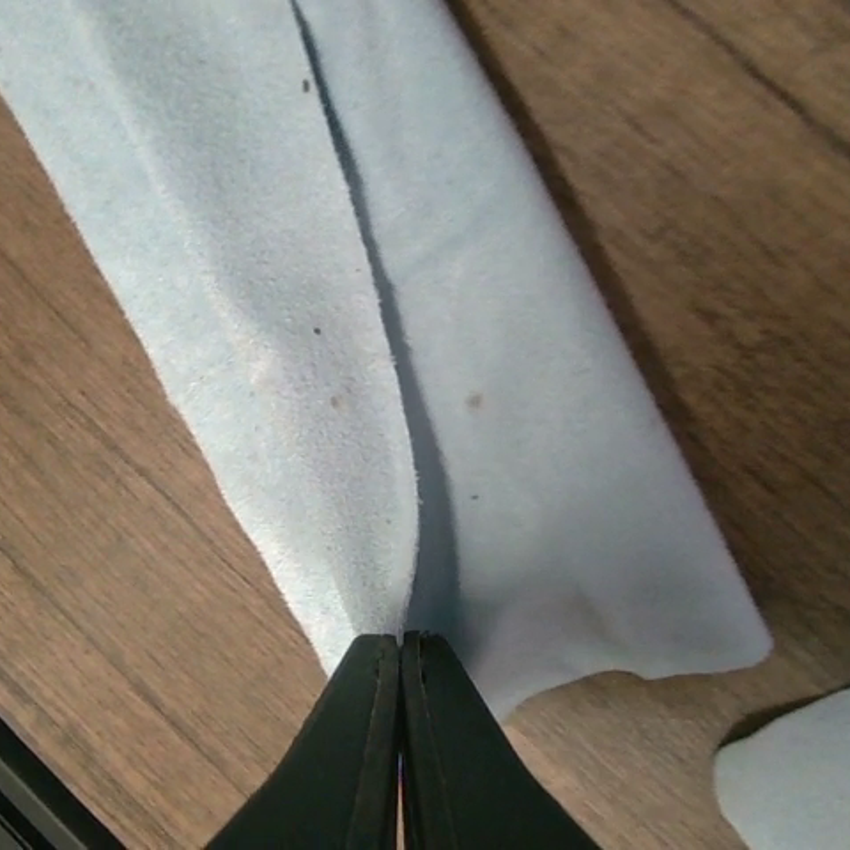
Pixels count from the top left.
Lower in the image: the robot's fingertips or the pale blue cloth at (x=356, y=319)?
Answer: the robot's fingertips
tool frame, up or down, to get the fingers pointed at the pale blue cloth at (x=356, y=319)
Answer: up
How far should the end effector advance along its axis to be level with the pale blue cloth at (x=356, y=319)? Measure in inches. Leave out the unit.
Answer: 0.6
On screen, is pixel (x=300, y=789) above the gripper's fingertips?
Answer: no
